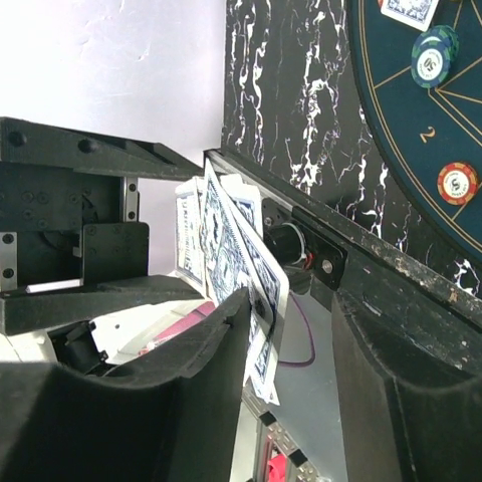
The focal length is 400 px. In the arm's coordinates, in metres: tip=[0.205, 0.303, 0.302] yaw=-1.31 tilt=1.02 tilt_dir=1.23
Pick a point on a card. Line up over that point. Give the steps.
Card: at (415, 14)
Going straight down, the gripper lands at: (289, 297)
Gap right in the image ~ -0.151 m, ignoring height (the point only appears right of the landing spot because of the viewpoint)
Gap up in the image ~ 0.144 m
Image right, in the arm's axes = (cos(yaw), sin(yaw)) = (cos(-1.31), sin(-1.31)) = (0.258, -0.966)
Image up, in the arm's axes = (-sin(yaw), cos(yaw)) = (0.966, 0.258)
Move = gap right * image right + gap up * image up = -0.151 * (0.258, -0.966) + 0.144 * (0.966, 0.258) = (0.100, 0.183) m
Goal = tip + move = (0.205, 0.303) + (0.100, 0.183) = (0.305, 0.486) m
Distance to move = sqrt(0.100**2 + 0.183**2) = 0.209 m
Lined up to begin with (within 0.02 m)? 0.209 >= 0.02, so no
